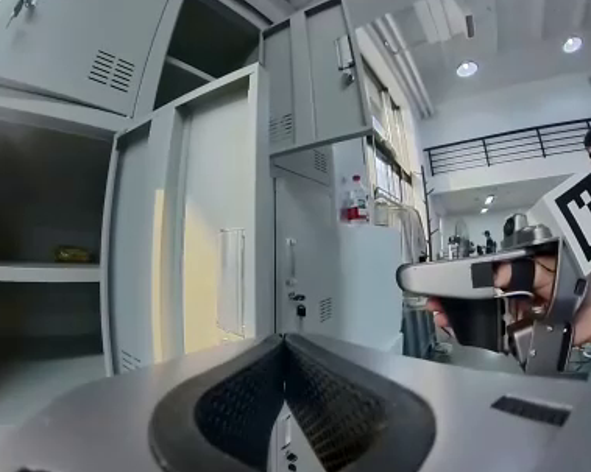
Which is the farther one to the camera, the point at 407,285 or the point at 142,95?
the point at 142,95

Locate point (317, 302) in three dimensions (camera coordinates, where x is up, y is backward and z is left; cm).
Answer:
(-18.3, -63.3, -6.1)

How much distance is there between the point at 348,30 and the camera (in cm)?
42.4

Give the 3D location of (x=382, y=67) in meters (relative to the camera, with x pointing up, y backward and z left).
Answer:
(3.631, -4.306, -1.963)

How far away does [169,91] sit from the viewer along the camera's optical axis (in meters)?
0.466

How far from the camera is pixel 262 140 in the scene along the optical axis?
0.610 feet

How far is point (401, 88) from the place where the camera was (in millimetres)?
5043

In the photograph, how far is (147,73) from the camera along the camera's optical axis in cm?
30.6

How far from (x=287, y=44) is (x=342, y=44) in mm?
163

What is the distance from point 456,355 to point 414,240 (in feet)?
4.236

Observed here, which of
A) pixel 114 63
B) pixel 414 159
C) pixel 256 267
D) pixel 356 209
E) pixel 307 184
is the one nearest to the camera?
pixel 256 267

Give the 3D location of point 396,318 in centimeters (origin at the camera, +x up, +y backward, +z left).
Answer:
(-38.5, -103.3, -47.2)

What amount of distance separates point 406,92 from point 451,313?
6996 mm

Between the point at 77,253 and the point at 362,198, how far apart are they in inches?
39.74

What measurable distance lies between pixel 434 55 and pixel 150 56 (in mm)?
6747

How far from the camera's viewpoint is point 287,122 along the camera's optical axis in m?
0.490

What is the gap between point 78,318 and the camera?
0.479 meters

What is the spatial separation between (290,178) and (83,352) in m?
0.674

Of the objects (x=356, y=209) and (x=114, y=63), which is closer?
(x=114, y=63)

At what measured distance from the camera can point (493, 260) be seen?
0.142 metres

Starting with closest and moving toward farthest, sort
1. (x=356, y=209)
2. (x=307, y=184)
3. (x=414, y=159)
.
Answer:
(x=307, y=184) < (x=356, y=209) < (x=414, y=159)

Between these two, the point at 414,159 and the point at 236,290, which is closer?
the point at 236,290

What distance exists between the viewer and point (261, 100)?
18.7 cm
